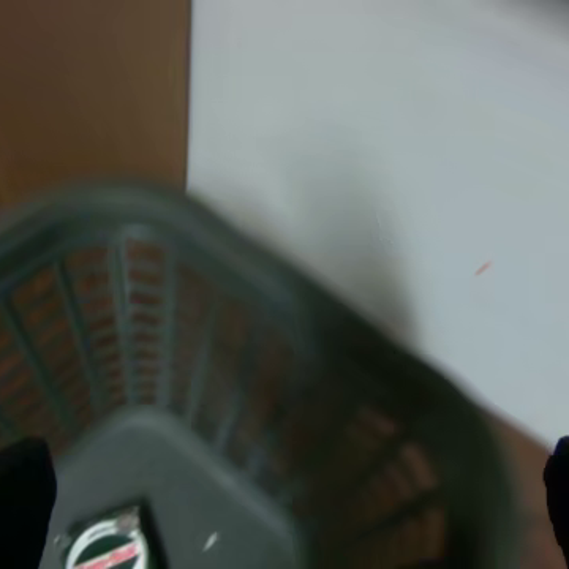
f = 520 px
How far is the grey slotted basket at (x=100, y=329) beyond where the jaws currently end, along the gripper axis (centimetres)? Round it. Answer: Approx. 23 cm.
In which lateral direction, left or right, does the grey slotted basket at (x=100, y=329) sit relative to the gripper? Answer: For the grey slotted basket at (x=100, y=329), it's left.
